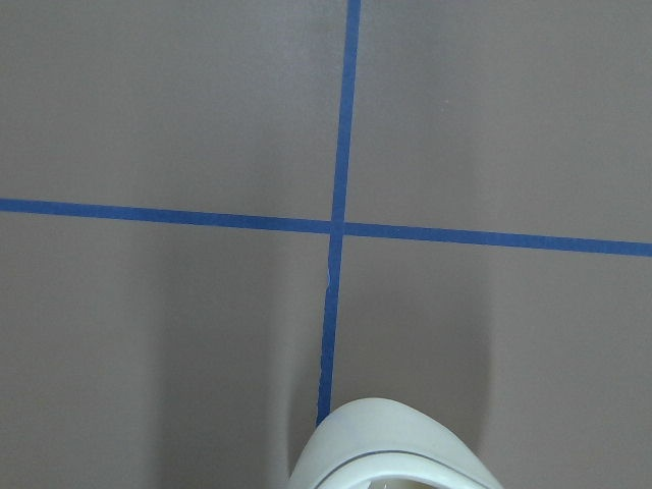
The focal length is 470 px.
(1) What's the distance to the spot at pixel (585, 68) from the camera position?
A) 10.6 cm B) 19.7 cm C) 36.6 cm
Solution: C
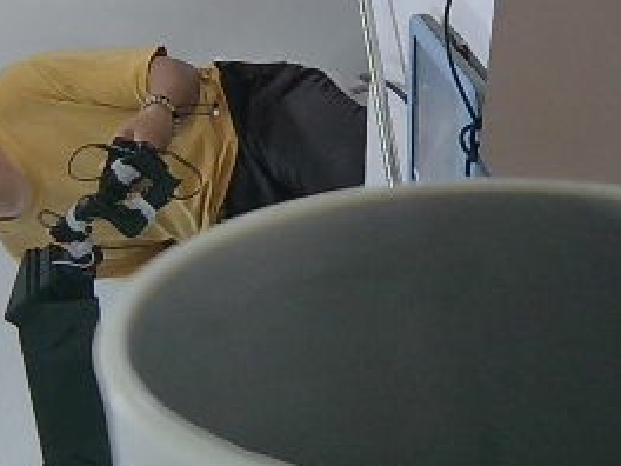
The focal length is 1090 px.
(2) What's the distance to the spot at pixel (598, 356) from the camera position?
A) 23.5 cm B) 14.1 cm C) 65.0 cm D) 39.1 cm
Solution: B
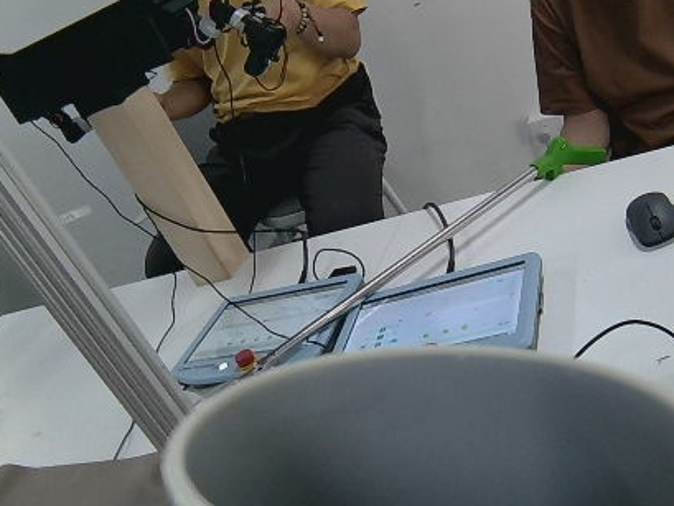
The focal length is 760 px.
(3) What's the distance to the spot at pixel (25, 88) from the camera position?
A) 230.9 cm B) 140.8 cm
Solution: B
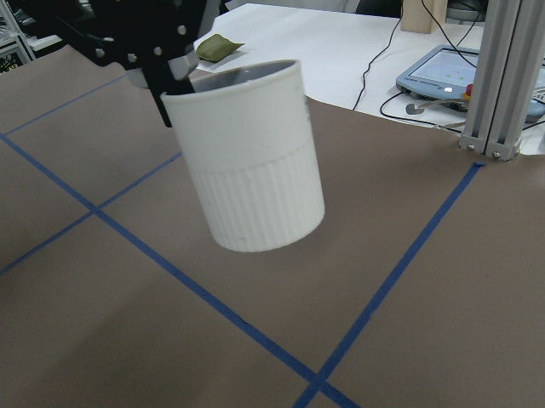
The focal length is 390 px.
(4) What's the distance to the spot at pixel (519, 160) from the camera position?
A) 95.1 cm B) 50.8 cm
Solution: B
